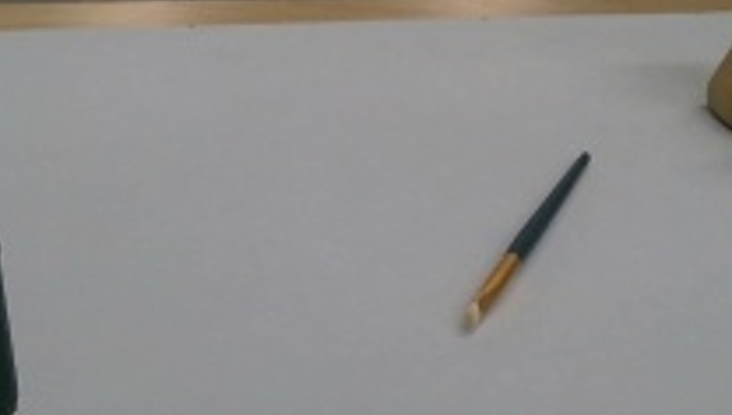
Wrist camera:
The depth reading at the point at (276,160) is 0.326 m.
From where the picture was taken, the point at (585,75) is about 0.468 m away.
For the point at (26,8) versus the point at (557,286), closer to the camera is the point at (557,286).
